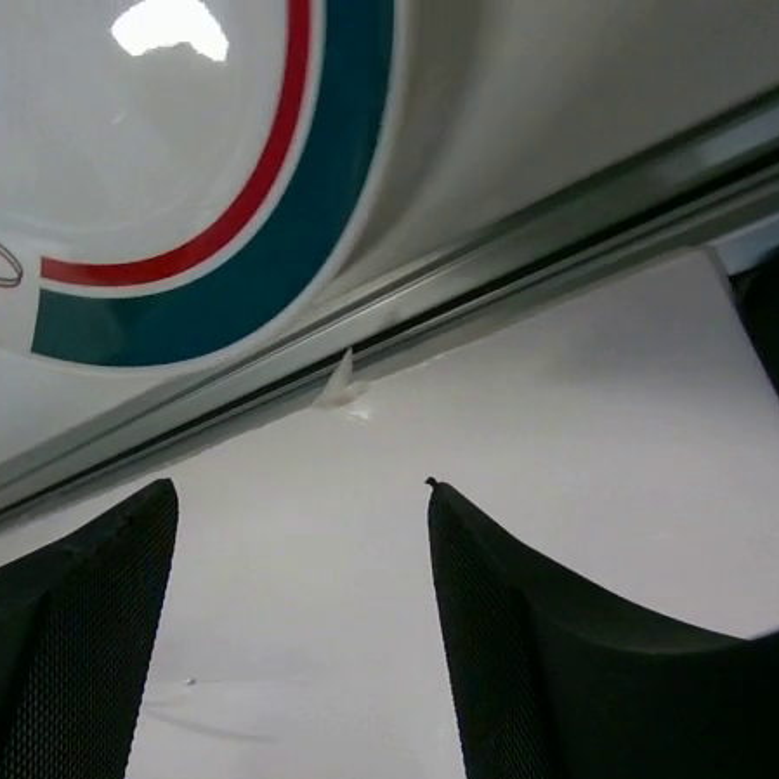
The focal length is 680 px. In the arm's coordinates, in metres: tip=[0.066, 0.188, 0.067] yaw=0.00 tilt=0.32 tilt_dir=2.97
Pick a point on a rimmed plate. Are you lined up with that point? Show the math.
Rimmed plate: at (98, 183)
Spot straight below the gripper: (375, 331)
Offset right in the picture ≈ -0.076 m
Offset up in the picture ≈ 0.033 m
Picture right, in the arm's axes = (cos(yaw), sin(yaw)) = (cos(0.00), sin(0.00)) = (1.000, 0.000)
Picture up, in the arm's axes = (-sin(yaw), cos(yaw)) = (0.000, 1.000)
Move = offset right * picture right + offset up * picture up = -0.076 * (1.000, 0.000) + 0.033 * (0.000, 1.000) = (-0.076, 0.033) m
Target = tip + move = (0.066, 0.188) + (-0.076, 0.033) = (-0.010, 0.221) m
Distance to move = sqrt((-0.076)^2 + 0.033^2) = 0.083 m
Lined up (within 0.02 m)? 0.083 >= 0.02, so no
